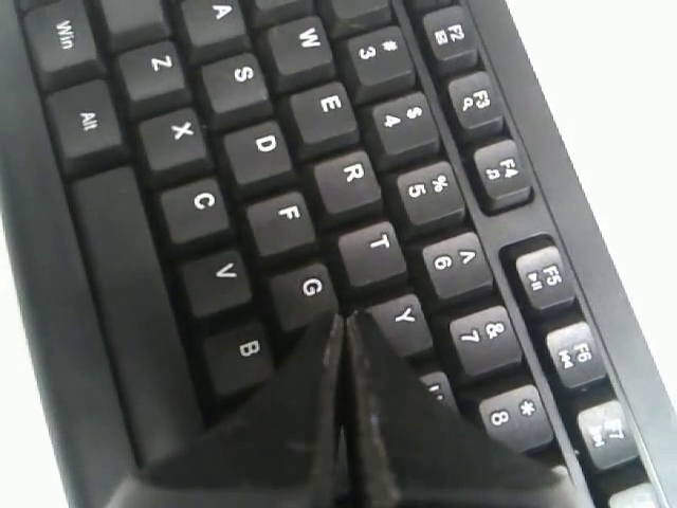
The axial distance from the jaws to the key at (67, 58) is 0.041 m.
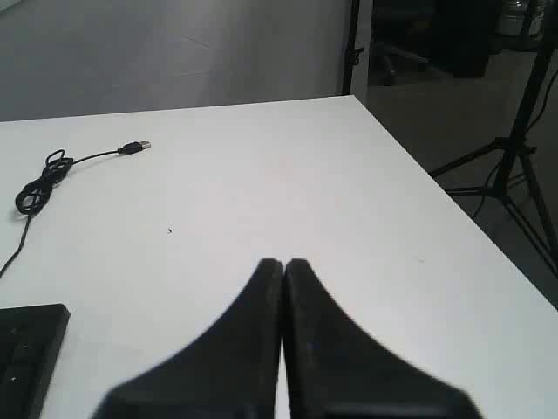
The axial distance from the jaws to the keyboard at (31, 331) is 0.149 m.
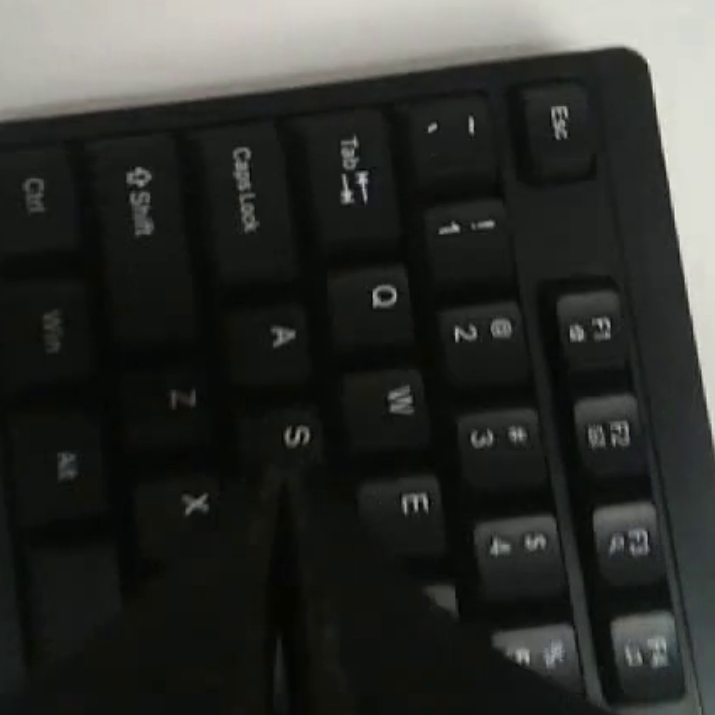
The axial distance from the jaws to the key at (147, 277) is 0.041 m.
